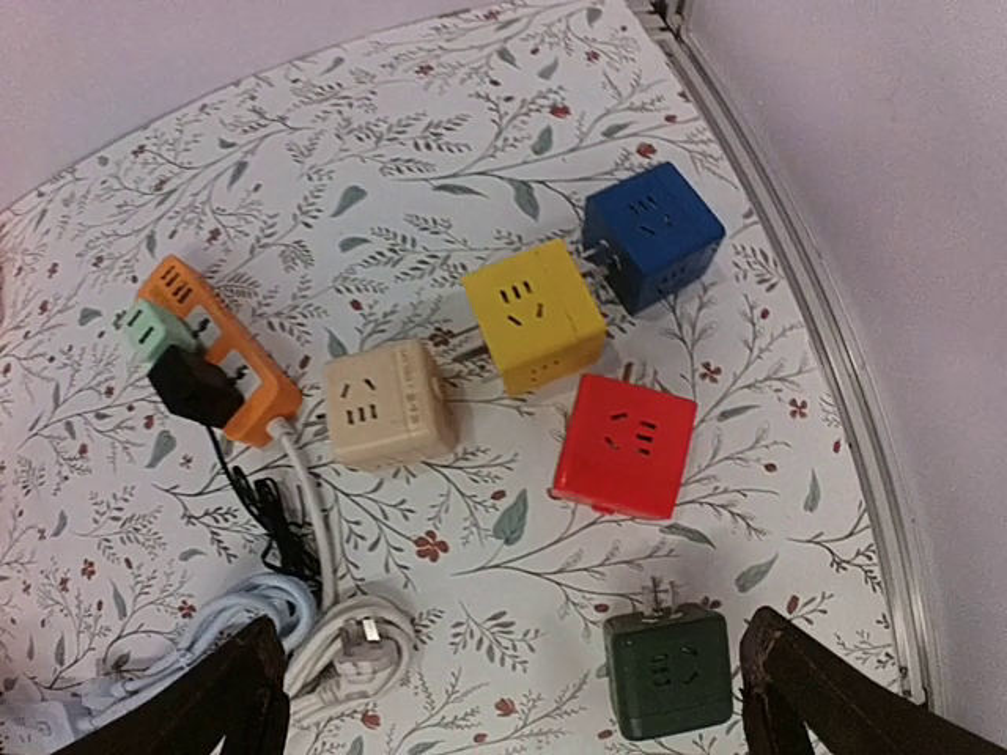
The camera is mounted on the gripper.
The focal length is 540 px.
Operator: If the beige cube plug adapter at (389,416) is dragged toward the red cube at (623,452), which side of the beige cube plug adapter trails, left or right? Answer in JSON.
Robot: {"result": "left"}
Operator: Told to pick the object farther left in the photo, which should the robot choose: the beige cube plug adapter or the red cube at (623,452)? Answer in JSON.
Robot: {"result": "the beige cube plug adapter"}
